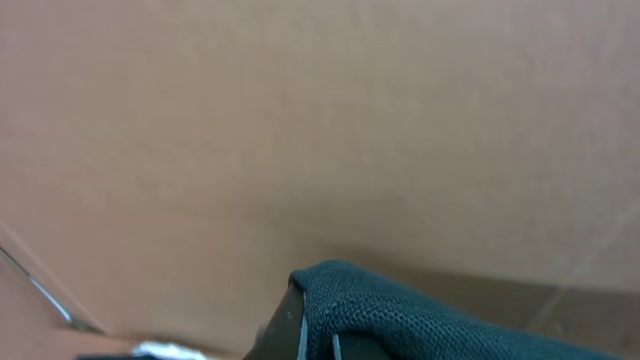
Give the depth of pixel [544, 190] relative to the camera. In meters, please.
About 0.272 meters
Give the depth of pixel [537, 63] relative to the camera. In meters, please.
About 0.209 meters
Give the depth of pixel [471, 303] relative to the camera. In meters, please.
About 0.387 meters
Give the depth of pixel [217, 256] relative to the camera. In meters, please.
About 0.395 meters
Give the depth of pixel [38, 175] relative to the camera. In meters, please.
About 0.340 meters
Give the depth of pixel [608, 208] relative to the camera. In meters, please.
About 0.278 meters
